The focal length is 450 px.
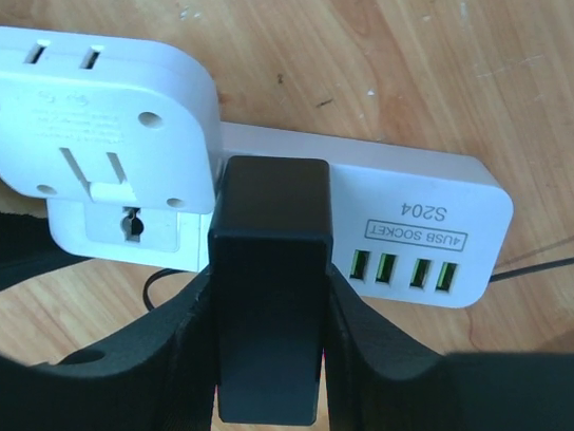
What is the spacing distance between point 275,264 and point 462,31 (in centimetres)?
10.6

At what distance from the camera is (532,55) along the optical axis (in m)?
0.153

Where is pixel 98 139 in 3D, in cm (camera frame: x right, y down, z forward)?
(-4.7, -1.9, 11.4)

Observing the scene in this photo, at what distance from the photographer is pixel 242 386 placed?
13.3 cm

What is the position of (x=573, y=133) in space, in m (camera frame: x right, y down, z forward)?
(0.104, -0.030, 0.163)

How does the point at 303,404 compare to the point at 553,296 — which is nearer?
the point at 303,404

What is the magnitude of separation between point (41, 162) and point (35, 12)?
0.258 ft

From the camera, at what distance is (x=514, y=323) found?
0.200 meters

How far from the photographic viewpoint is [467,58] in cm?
15.6

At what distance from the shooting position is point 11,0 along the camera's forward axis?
0.166 meters

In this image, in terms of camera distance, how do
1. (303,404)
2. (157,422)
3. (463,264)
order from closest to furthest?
(157,422) → (303,404) → (463,264)

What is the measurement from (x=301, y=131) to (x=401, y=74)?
4.2 centimetres

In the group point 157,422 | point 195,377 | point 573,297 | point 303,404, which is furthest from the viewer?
point 573,297

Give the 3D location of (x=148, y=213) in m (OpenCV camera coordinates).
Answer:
(-0.047, -0.001, 0.156)

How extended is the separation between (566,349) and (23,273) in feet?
0.746

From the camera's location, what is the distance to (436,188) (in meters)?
0.147

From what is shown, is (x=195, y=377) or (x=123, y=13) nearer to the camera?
(x=195, y=377)

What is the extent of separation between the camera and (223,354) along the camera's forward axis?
127 mm

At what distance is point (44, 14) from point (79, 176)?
7.9 centimetres

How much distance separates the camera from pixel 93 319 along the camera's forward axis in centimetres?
22.8

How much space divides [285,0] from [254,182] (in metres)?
0.073

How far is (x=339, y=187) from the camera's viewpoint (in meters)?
0.149

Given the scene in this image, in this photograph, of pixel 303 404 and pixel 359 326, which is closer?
pixel 359 326
